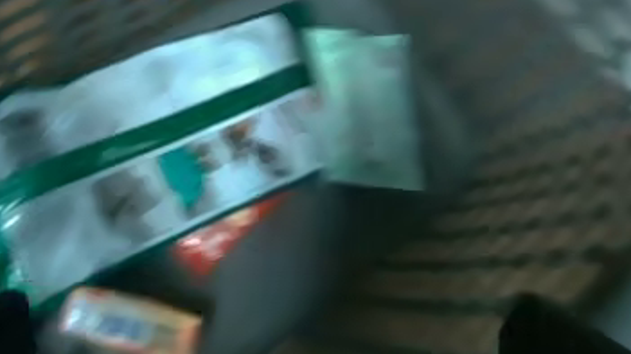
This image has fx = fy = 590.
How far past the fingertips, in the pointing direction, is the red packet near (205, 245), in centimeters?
24.7 cm
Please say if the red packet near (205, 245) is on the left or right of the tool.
Left
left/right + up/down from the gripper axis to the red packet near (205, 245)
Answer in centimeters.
Left by 3.9 cm, then down by 18.0 cm
